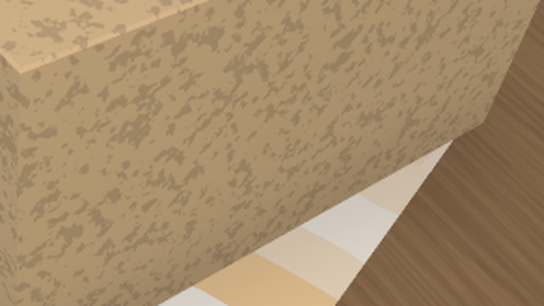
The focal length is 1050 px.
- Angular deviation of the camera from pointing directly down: 47°
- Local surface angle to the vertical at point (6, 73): 1°
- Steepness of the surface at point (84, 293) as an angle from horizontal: 90°
